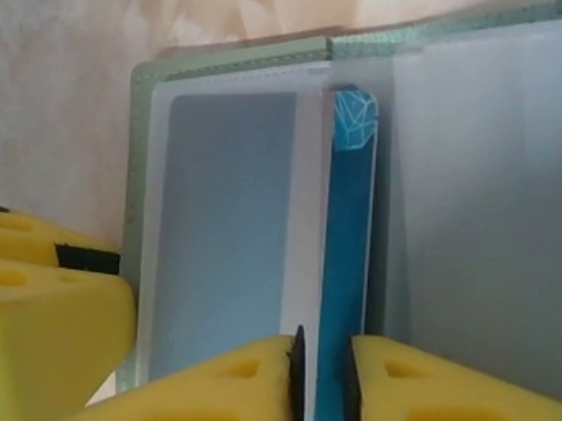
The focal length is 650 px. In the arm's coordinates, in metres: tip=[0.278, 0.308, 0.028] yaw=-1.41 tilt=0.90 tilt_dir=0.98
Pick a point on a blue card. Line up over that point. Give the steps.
Blue card: pixel (350, 199)
Where the gripper would land: (335, 363)
Offset right in the picture ≈ -0.001 m
Offset up in the picture ≈ 0.024 m
Picture right, in the arm's axes = (cos(yaw), sin(yaw)) = (cos(-1.41), sin(-1.41)) = (0.160, -0.987)
Picture up, in the arm's axes = (-sin(yaw), cos(yaw)) = (0.987, 0.160)
Move = offset right × picture right + offset up × picture up = -0.001 × (0.160, -0.987) + 0.024 × (0.987, 0.160) = (0.024, 0.005) m
New position = tip + move = (0.278, 0.308) + (0.024, 0.005) = (0.302, 0.313) m
Length of the move = √(0.024² + 0.005²) = 0.025 m
Already lined up (within 0.02 m)? 0.025 ≥ 0.02, so no
